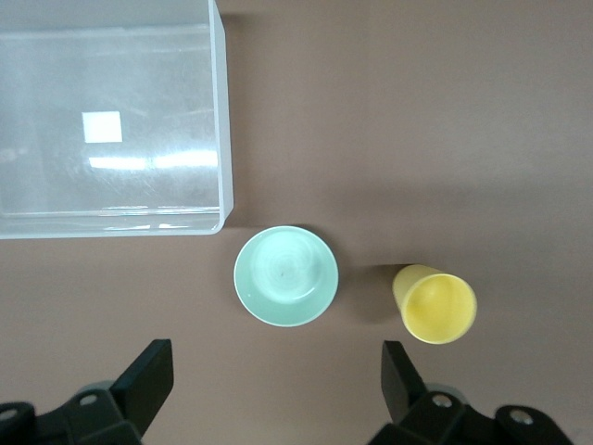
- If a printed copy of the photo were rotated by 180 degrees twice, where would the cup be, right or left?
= right
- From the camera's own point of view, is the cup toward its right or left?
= right
